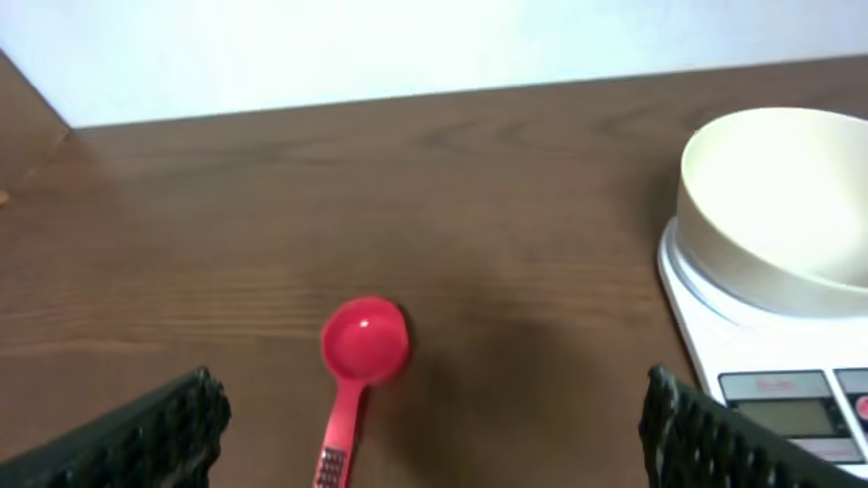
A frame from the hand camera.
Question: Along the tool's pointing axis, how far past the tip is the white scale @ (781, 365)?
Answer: Approx. 156 millimetres.

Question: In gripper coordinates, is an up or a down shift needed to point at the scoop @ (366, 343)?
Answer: Down.

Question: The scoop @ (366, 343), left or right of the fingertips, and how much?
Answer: Left by 56 millimetres.

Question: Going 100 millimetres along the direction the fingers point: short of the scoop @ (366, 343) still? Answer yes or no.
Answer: Yes.

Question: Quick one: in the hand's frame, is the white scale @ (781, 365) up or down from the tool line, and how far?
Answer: Down by 128 millimetres.

